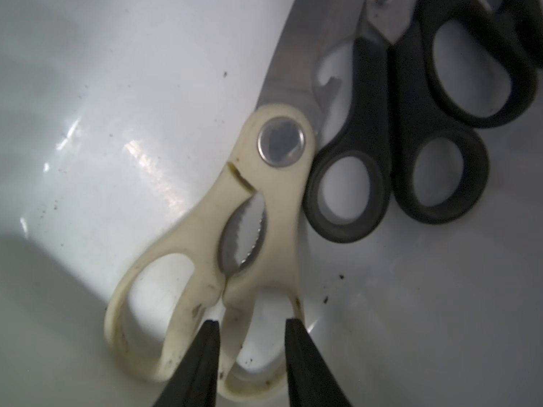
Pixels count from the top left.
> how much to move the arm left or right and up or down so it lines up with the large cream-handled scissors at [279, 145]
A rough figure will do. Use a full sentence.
To face the large cream-handled scissors at [279, 145] head-on, the hand should translate 9 mm to the right and 66 mm up.
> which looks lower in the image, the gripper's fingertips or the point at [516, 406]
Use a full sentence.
In the image, the point at [516, 406] appears lower than the gripper's fingertips.
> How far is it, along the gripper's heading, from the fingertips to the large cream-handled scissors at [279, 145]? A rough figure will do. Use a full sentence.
The approach-axis offset between the TCP and the large cream-handled scissors at [279, 145] is 23 mm.
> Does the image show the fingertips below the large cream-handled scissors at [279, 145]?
Yes.
